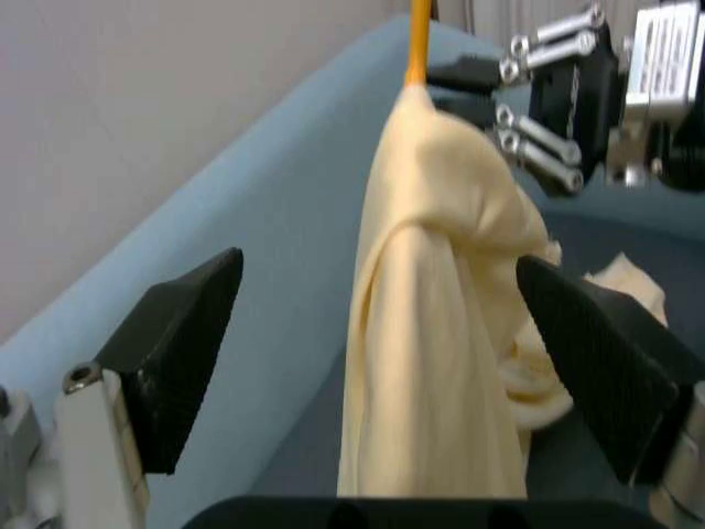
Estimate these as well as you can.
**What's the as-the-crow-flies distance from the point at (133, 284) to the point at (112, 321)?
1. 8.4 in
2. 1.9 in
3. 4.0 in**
2

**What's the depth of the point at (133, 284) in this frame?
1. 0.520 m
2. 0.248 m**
1

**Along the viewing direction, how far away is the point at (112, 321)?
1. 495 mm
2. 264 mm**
1

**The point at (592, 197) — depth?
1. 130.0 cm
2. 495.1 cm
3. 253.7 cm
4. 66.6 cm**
4

